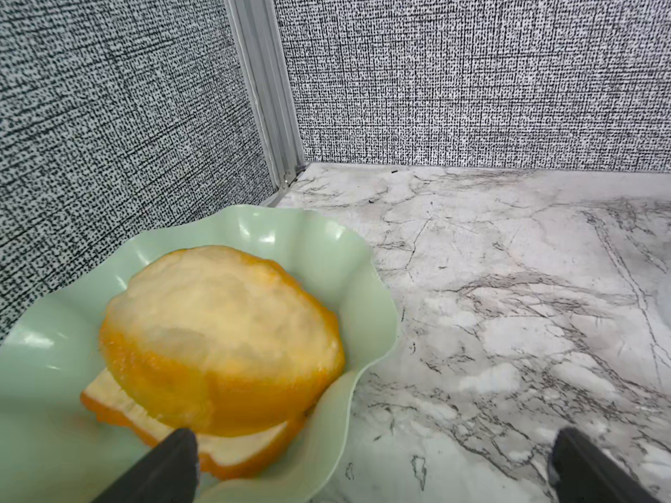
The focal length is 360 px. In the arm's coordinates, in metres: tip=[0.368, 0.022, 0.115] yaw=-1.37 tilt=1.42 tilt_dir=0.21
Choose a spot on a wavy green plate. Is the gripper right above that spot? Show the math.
Wavy green plate: at (29, 455)
Going straight down, the gripper lands: below the picture
Error right in the picture ≈ -0.164 m
Error up in the picture ≈ 0.035 m
Picture right, in the arm's axes = (cos(yaw), sin(yaw)) = (cos(-1.37), sin(-1.37)) = (0.199, -0.980)
Picture up, in the arm's axes = (-sin(yaw), cos(yaw)) = (0.980, 0.199)
Move = error right × picture right + error up × picture up = -0.164 × (0.199, -0.980) + 0.035 × (0.980, 0.199) = (0.002, 0.168) m
New position = tip + move = (0.368, 0.022) + (0.002, 0.168) = (0.370, 0.190) m
Distance to move = √(0.002² + 0.168²) = 0.168 m
Lined up (within 0.02 m)? 0.168 ≥ 0.02, so no
